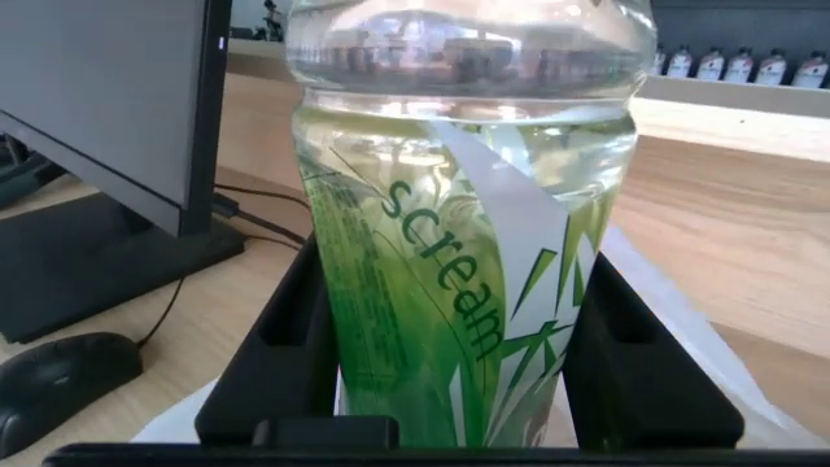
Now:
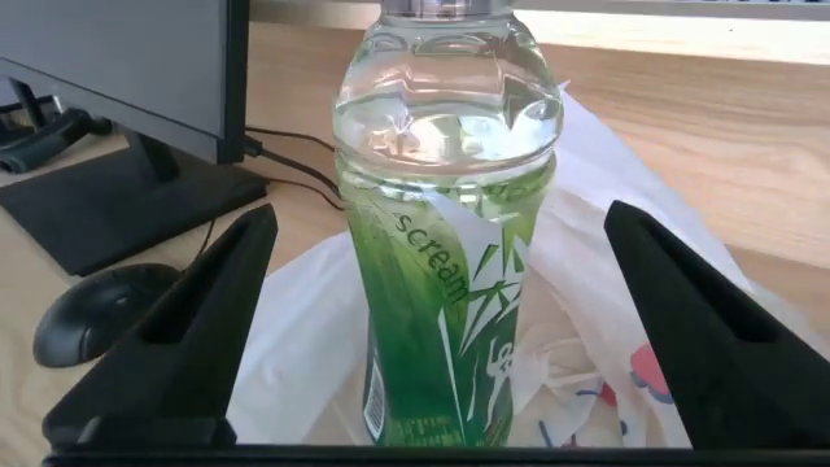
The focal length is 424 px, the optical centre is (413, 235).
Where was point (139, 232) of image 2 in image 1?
[96, 292]
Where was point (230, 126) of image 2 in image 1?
[195, 194]
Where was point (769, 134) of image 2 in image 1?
[776, 218]
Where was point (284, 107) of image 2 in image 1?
[271, 156]
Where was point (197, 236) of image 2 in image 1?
[162, 298]
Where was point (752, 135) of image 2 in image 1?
[758, 218]
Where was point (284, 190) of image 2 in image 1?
[262, 247]
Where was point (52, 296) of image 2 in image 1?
out of view
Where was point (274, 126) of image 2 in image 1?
[259, 174]
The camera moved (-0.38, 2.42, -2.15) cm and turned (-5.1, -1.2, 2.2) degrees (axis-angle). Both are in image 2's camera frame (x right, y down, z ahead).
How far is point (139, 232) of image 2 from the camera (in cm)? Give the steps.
Match in image 1: (96, 292)
Lens distortion: small
With the camera's turn undone = (96, 292) rotated by (5.1, 1.2, -2.2) degrees = (114, 265)
Parallax in y = 265 - 232 = 33 px
Pixels from centre = 265 - 235 = 30 px
Depth = (focal length * move down - pixels from centre * move ahead) / parallax = (424 * 2.42 - 30 * (-2.15)) / 33 = (1026.08 - (-64.5)) / 33 = 1090.58 / 33 = 33.0 cm
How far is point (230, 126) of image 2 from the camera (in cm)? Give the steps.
Match in image 1: (195, 194)
Lens distortion: small
With the camera's turn undone = (195, 194) rotated by (5.1, 1.2, -2.2) degrees = (202, 164)
Parallax in y = 164 - 126 = 38 px
Pixels from centre = 164 - 235 = -71 px
Depth = (focal length * move down - pixels from centre * move ahead) / parallax = (424 * 2.42 - (-71) * (-2.15)) / 38 = (1026.08 - 152.65) / 38 = 873.43 / 38 = 23.0 cm
